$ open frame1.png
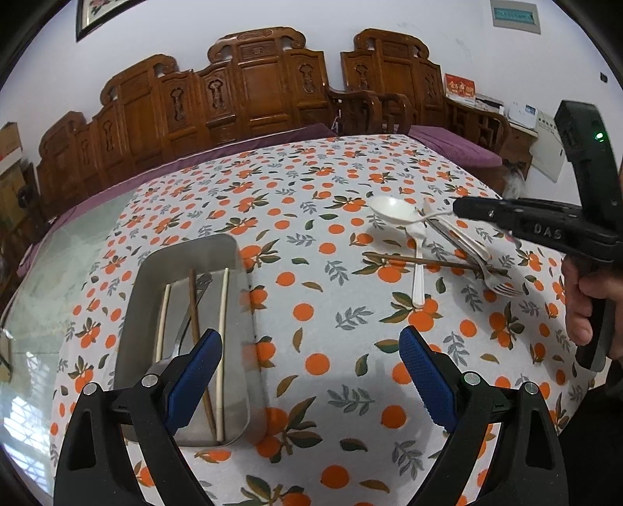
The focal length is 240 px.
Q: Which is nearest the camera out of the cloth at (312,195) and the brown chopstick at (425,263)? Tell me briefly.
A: The brown chopstick is nearer.
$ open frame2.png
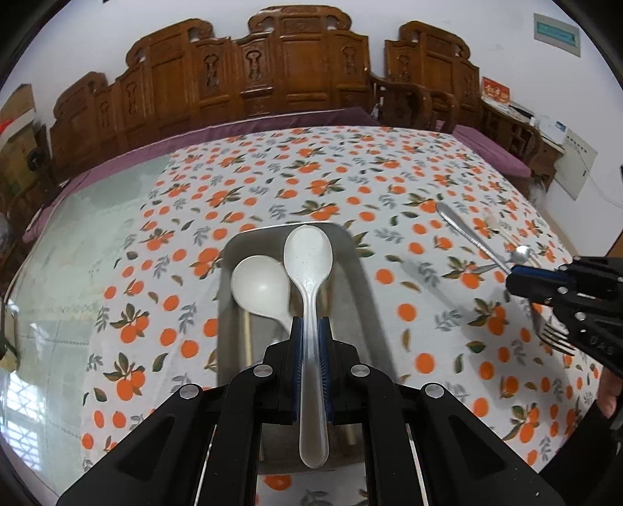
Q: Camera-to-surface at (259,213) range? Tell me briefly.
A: Maybe 33.1 cm.
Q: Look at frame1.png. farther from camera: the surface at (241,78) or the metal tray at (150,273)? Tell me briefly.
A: My answer is the surface at (241,78).
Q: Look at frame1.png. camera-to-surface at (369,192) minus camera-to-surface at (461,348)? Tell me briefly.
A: It's 20.1 cm deeper.
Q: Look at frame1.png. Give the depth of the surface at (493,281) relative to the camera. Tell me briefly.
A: Around 23.8 cm.
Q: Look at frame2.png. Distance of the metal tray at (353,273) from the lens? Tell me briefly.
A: It's 24.4 cm away.
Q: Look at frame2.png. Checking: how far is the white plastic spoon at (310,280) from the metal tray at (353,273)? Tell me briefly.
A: Around 10.9 cm, point to point.
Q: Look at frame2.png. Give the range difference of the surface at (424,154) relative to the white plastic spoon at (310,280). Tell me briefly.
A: By about 33.0 cm.
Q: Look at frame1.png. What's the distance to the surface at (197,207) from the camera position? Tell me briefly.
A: That's 40.0 cm.
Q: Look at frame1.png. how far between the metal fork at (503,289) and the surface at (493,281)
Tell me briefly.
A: Estimated: 1.6 cm.
